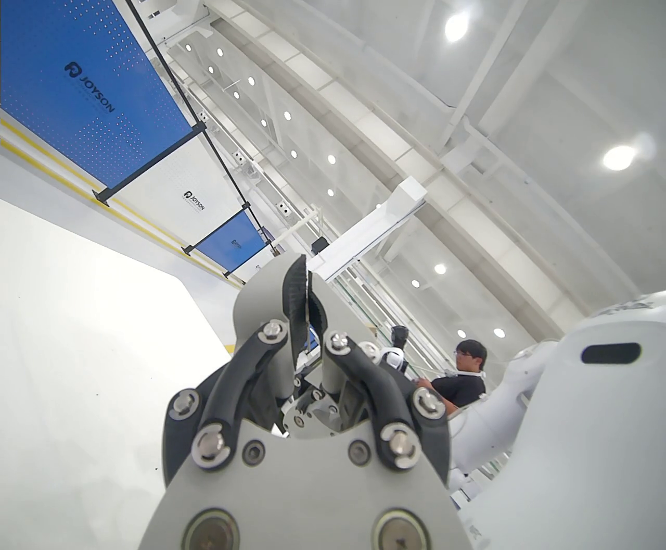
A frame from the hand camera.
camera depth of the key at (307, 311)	0.4 ft.
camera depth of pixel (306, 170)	24.6 ft.
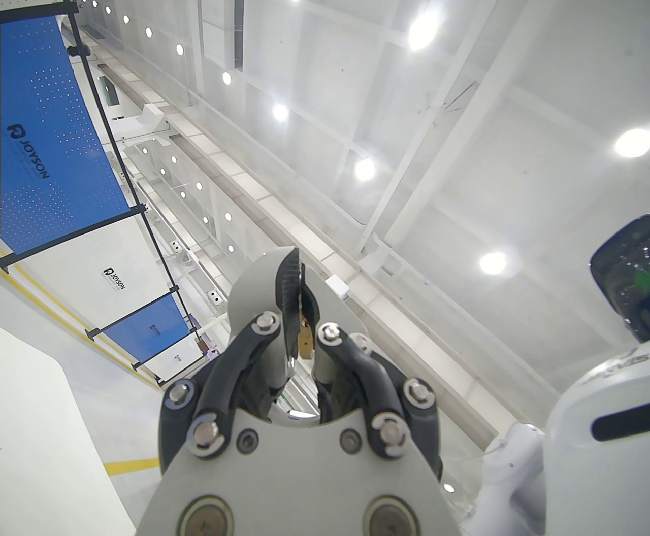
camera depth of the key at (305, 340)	0.5 ft.
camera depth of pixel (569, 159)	7.3 ft.
